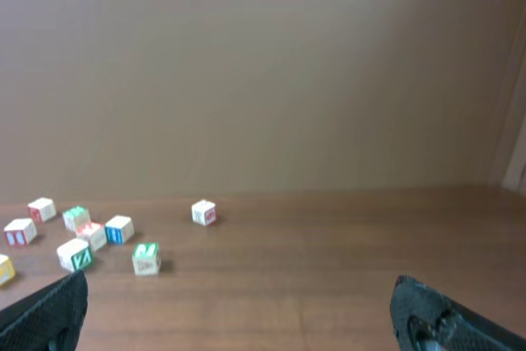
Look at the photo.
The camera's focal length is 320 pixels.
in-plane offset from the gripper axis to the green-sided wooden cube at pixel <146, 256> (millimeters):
left: 123; down: 197
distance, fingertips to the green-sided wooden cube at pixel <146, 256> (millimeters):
346
